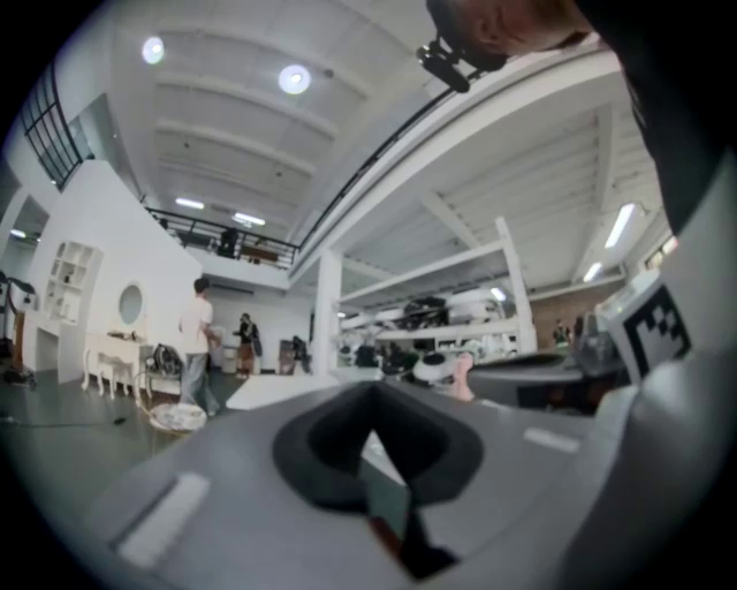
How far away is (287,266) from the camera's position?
466.1cm

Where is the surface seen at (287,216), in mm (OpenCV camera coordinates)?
(-3374, -3308, 6414)

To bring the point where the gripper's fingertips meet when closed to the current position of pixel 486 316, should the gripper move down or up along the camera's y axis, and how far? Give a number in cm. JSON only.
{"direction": "down", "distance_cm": 5.7}

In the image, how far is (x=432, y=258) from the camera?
3147mm

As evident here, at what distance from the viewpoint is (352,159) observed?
11.406ft

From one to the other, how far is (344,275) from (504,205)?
3092mm

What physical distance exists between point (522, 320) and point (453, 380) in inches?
26.53

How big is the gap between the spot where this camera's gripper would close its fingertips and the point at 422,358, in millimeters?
1281

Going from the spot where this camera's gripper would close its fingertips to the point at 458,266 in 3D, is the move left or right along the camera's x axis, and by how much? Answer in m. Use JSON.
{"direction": "right", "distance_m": 0.565}

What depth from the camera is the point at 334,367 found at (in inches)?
81.19

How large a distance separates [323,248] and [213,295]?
3.810 meters

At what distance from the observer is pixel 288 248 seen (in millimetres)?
4957

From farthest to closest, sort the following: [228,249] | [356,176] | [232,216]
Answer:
[232,216] → [228,249] → [356,176]

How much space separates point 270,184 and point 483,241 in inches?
253.66

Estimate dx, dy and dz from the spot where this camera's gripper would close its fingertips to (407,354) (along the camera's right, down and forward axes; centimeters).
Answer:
(32.1, 45.1, 131.6)

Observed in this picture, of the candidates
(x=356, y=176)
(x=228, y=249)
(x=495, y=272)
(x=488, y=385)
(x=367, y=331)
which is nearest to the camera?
(x=488, y=385)

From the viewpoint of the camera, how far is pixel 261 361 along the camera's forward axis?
4.386 m

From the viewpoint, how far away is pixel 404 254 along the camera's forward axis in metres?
3.031

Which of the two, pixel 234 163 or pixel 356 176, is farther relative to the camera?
pixel 234 163

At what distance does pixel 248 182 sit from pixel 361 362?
6.609m

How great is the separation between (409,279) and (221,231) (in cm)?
517.3

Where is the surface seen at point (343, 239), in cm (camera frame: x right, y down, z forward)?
(-32.2, -72.8, 214.3)

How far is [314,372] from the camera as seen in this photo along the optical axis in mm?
2015

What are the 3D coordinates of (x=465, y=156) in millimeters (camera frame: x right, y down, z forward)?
(740, -1068, 1005)

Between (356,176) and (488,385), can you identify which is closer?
(488,385)

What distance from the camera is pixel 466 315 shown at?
0.835 meters
